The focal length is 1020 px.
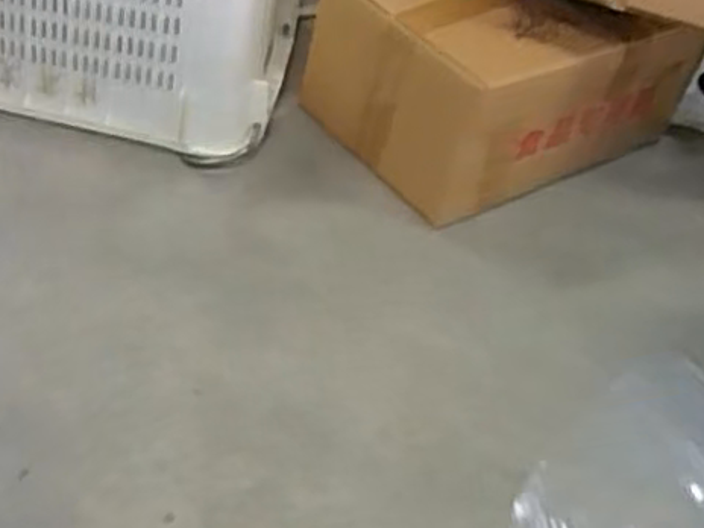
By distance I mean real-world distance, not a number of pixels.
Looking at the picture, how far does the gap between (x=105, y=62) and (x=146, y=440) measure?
518 mm

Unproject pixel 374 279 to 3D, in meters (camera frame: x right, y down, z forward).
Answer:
(0.018, 0.017, 1.177)

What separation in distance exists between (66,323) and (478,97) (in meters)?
0.531

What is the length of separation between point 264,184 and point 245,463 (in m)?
0.453

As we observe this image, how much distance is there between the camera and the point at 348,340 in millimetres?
1106

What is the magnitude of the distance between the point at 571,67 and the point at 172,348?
0.572 m

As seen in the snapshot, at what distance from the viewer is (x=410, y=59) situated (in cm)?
122.6

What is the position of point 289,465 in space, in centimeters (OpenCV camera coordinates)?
(-6.5, 19.1, 98.5)

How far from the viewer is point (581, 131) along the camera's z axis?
1366 millimetres

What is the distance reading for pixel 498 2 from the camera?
1.303 m

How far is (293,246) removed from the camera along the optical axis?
1200 mm

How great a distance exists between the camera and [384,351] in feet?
3.633

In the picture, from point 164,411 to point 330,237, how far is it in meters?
0.320

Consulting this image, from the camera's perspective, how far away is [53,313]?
1070 mm

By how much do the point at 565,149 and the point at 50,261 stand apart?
2.226 ft

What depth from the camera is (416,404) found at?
107.0 centimetres

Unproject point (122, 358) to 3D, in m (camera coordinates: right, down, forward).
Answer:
(-0.245, 0.100, 1.051)

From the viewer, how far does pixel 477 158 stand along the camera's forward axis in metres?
1.251
